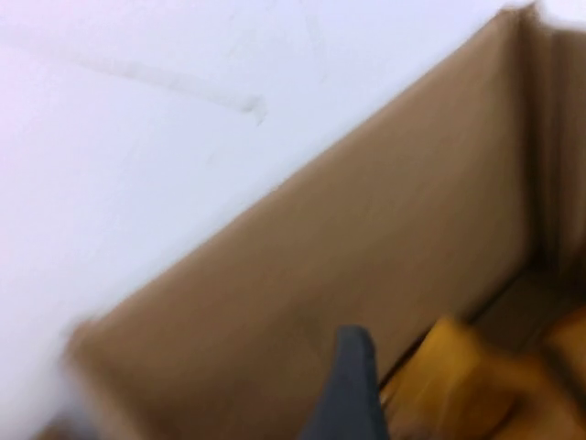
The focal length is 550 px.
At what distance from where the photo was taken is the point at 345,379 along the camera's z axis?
0.087 metres

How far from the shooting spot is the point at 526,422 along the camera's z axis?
30.2 cm

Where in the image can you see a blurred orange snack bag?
[457, 376]

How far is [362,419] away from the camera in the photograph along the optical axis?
0.249 ft

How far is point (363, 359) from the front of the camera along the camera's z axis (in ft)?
0.306

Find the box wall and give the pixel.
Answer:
(303,275)
